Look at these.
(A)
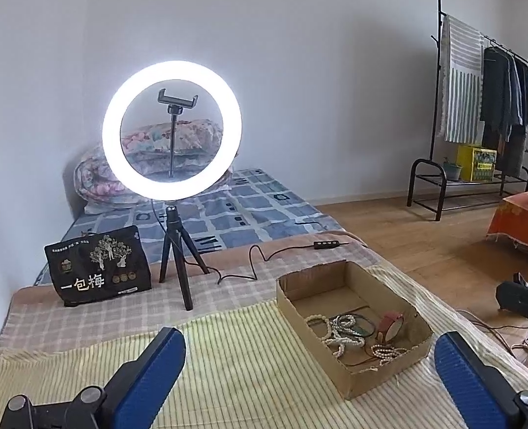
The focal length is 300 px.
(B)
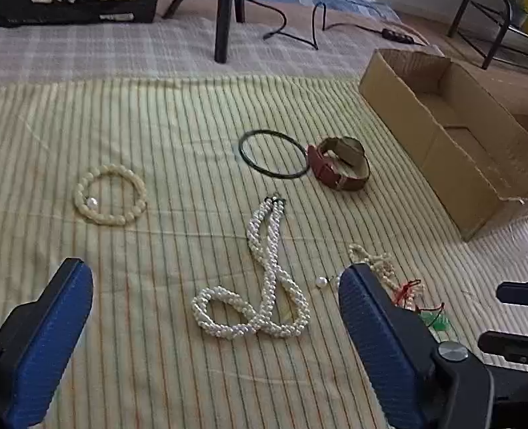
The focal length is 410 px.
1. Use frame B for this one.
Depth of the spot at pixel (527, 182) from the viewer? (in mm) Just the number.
449
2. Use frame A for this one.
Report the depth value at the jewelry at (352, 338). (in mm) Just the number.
456
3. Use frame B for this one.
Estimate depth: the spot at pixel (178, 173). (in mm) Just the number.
336
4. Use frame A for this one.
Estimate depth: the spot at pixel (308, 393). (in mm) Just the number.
365
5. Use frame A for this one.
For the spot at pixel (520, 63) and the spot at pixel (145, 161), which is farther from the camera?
spot at pixel (520, 63)
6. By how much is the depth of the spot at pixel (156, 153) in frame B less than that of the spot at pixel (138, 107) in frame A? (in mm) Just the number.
1173
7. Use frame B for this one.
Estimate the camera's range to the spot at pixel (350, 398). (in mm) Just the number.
254
